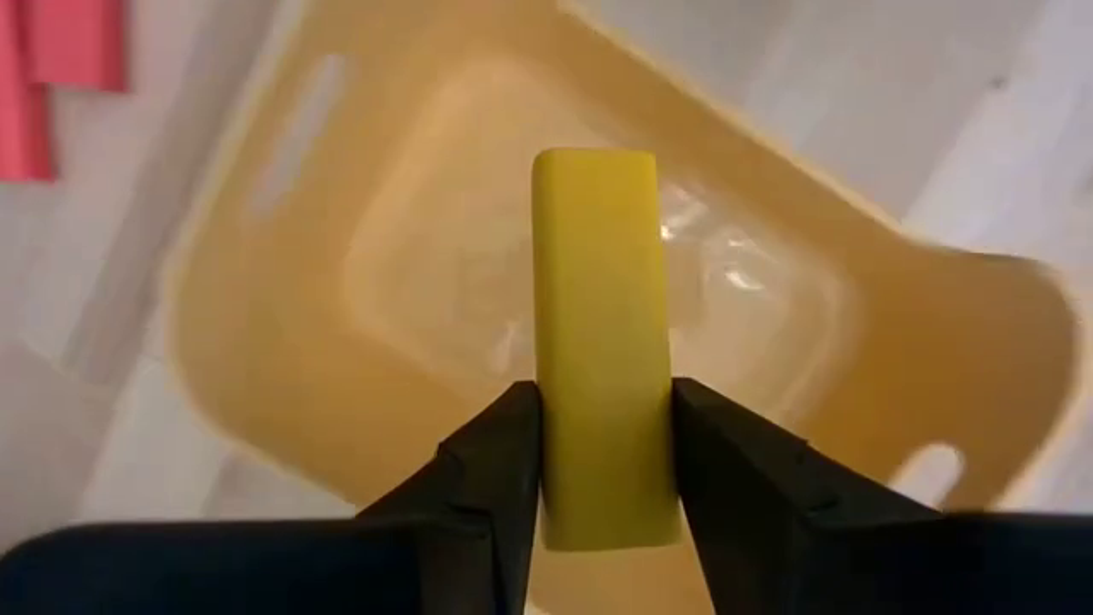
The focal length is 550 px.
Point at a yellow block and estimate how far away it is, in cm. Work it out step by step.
Pixel: (602, 287)
Edges: (592, 149), (613, 546)
Size in pixels = √((613 − 592)² + (546 − 149)²) = 398 px
Actual size ≈ 7.0 cm
Depth = focal length × actual size ÷ size in pixels = 550 × 7.0 ÷ 398 = 9.7 cm
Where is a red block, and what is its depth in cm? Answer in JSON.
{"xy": [70, 69], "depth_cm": 18.1}
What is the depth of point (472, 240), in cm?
19.6
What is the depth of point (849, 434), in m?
0.178
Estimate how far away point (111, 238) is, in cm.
20.2
